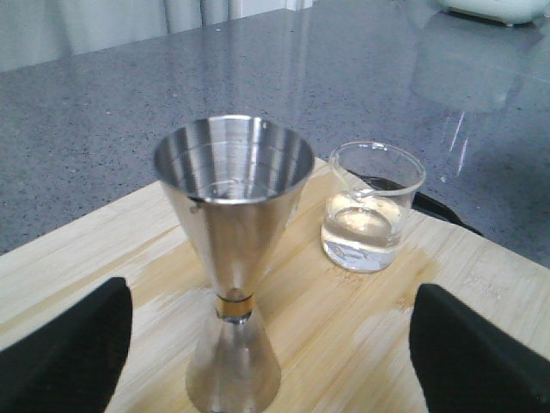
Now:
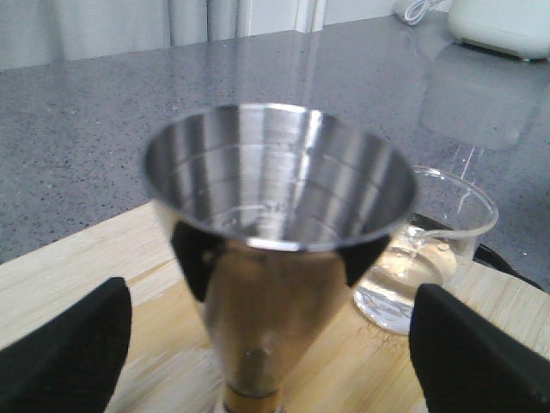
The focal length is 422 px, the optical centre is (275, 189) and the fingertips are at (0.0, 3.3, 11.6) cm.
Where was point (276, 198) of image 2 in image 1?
[239, 175]
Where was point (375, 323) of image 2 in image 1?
[339, 265]
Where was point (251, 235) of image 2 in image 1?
[221, 198]
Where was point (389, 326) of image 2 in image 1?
[351, 267]
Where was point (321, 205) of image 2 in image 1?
[266, 176]
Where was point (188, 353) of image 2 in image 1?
[195, 291]
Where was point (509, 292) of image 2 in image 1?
[452, 239]
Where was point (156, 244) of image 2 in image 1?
[166, 213]
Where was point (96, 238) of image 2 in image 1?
[118, 211]
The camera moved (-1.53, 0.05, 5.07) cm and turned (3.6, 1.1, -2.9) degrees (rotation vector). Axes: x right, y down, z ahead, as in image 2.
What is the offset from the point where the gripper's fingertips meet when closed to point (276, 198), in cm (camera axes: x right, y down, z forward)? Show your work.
Same point in image 1: (239, 175)
Lens distortion: small
Without the rotation = (239, 175) rotated by (-3.6, -1.1, 2.9) degrees = (231, 199)
Shift in x = 231 − 276 = -45 px
Pixels from centre = 231 − 275 = -44 px
Depth = (focal length × move right − pixels from centre × move ahead) ÷ shift = (422 × (-1.53) − (-44) × 5.07) ÷ (-45) = (-645.66 − (-223.08)) ÷ (-45) = -422.58 ÷ (-45) = 9.4 cm
Right of the camera = (x − centre x) × depth ÷ focal length = (276 − 275) × 9.4 ÷ 422 = 0.0 cm
Down from the camera = (y − centre y) × depth ÷ focal length = (198 − 189) × 9.4 ÷ 422 = 0.2 cm
From the fingertips = (right, down, depth) − fingertips = (0.0, 0.2, 9.4) − (0.0, 3.3, 11.6) = (0.0, -3.1, -2.2) cm
If I closed now, would that point be between the fingertips? no
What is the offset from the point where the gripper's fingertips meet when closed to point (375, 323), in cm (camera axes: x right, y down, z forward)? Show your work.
Same point in image 1: (339, 265)
Lens distortion: small
Without the rotation = (339, 265) rotated by (-3.6, -1.1, 2.9) degrees = (327, 295)
Shift in x = 327 − 375 = -48 px
Pixels from centre = 327 − 275 = 52 px
Depth = (focal length × move right − pixels from centre × move ahead) ÷ shift = (422 × (-1.53) − 52 × 5.07) ÷ (-48) = (-645.66 − 263.64) ÷ (-48) = -909.3 ÷ (-48) = 18.9 cm
Right of the camera = (x − centre x) × depth ÷ focal length = (375 − 275) × 18.9 ÷ 422 = 4.5 cm
Down from the camera = (y − centre y) × depth ÷ focal length = (323 − 189) × 18.9 ÷ 422 = 6.0 cm
From the fingertips = (right, down, depth) − fingertips = (4.5, 6.0, 18.9) − (0.0, 3.3, 11.6) = (4.5, 2.7, 7.3) cm
If I closed now, would that point be between the fingertips? no
